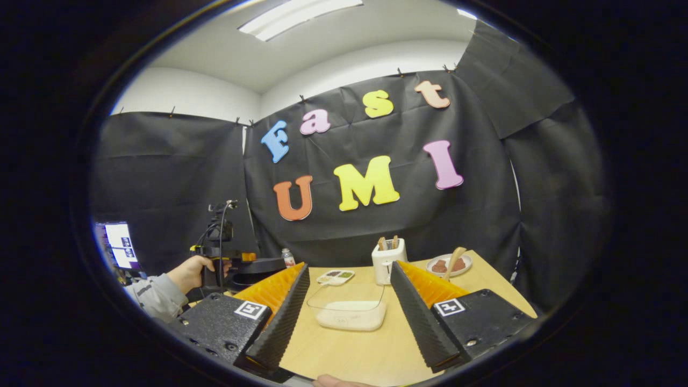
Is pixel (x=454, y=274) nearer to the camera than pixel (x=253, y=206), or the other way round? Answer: pixel (x=454, y=274)
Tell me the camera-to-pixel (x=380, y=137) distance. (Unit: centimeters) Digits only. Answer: 97
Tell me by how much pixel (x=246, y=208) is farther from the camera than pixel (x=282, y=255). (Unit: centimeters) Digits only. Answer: 35
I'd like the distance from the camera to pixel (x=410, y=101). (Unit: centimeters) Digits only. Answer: 90
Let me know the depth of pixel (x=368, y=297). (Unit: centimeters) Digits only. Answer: 53
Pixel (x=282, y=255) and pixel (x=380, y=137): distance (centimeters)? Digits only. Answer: 94
